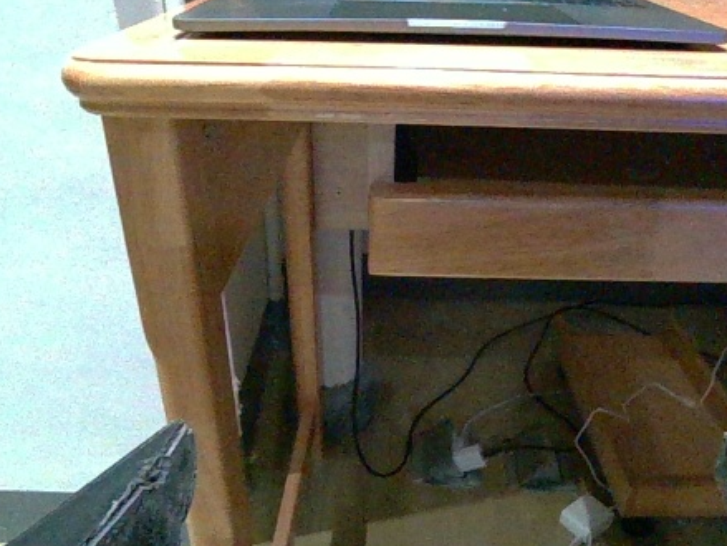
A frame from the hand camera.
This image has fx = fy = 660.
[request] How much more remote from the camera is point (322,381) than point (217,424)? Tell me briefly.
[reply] Approximately 26.6 in.
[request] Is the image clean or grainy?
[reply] Grainy
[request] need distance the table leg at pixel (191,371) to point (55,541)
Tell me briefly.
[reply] Approximately 13.3 in.
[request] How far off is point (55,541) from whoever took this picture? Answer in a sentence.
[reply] The depth is 2.9 in.
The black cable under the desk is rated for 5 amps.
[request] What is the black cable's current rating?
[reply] 5 amps
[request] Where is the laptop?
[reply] On top of the desk
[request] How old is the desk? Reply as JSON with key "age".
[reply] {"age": "can't tell from the photo"}
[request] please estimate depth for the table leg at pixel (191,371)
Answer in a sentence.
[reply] It's 15.8 in away.
